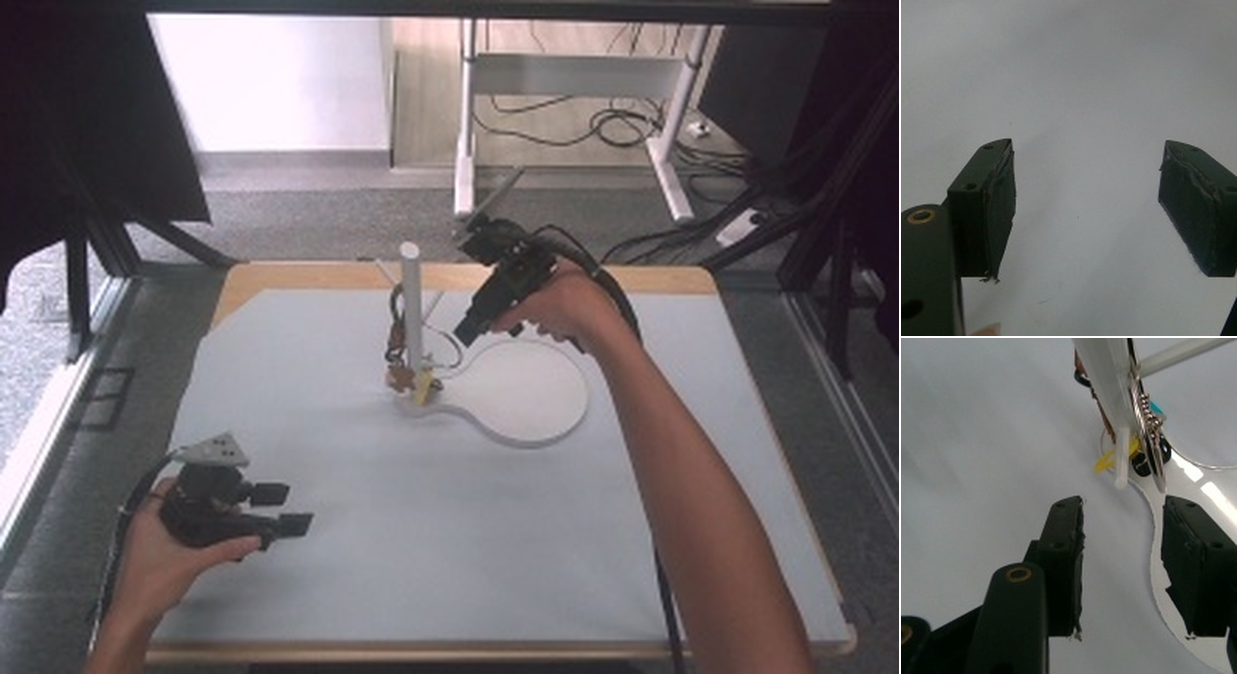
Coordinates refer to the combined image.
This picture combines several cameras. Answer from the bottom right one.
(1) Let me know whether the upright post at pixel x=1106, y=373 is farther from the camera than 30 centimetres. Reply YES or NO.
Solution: NO
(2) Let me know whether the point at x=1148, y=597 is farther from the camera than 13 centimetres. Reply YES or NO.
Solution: YES
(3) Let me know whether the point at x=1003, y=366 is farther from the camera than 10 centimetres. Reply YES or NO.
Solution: YES
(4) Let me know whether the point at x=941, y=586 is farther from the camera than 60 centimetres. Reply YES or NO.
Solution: NO
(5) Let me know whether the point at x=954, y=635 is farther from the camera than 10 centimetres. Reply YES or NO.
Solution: NO
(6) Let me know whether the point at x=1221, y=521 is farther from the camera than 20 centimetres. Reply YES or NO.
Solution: YES
